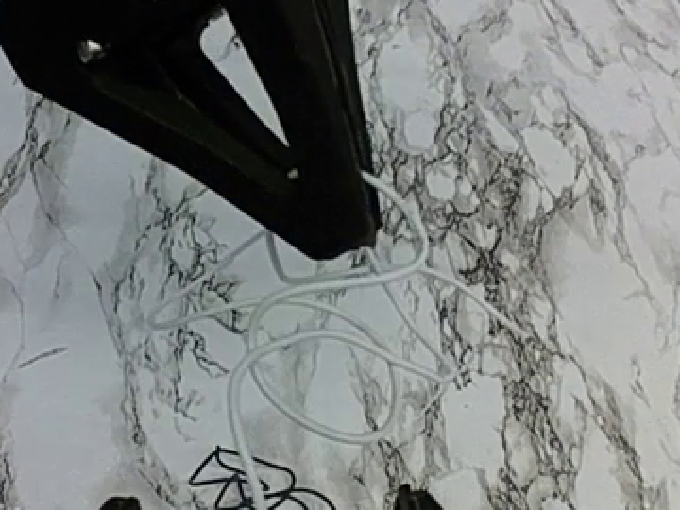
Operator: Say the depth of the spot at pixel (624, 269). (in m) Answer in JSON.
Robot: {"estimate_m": 0.437}
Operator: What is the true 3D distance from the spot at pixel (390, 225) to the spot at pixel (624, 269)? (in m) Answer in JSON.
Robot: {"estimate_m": 0.177}
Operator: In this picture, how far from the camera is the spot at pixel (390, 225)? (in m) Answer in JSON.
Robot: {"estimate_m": 0.408}
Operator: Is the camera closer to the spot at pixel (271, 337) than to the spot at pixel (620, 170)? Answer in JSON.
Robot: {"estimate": true}
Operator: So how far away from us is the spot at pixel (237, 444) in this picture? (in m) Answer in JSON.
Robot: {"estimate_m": 0.331}
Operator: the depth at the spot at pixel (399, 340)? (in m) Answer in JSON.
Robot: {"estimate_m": 0.377}
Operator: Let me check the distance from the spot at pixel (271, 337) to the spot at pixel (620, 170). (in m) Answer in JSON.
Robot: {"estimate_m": 0.303}
